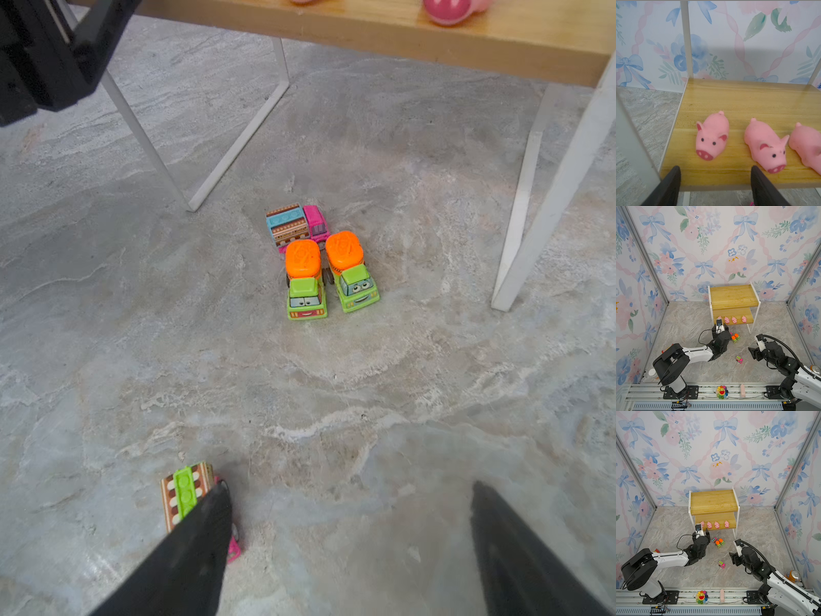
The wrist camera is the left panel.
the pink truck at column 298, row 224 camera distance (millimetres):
274
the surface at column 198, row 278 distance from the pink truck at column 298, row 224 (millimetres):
98
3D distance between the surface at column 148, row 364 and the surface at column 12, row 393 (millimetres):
99
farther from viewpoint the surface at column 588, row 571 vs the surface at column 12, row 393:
surface at column 12, row 393
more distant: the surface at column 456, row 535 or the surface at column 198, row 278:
surface at column 198, row 278
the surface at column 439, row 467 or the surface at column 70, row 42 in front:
surface at column 70, row 42
